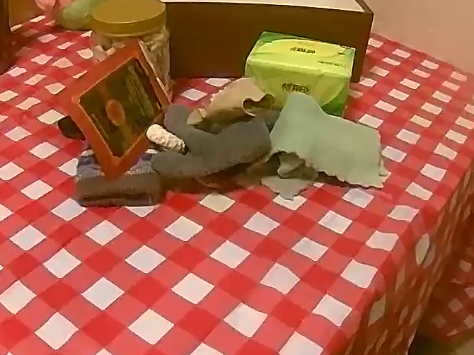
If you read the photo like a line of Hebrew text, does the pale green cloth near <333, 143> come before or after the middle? before
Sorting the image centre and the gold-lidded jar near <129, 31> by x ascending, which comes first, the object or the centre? the object
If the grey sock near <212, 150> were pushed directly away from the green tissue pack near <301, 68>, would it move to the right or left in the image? left
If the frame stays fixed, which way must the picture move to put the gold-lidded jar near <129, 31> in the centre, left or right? right
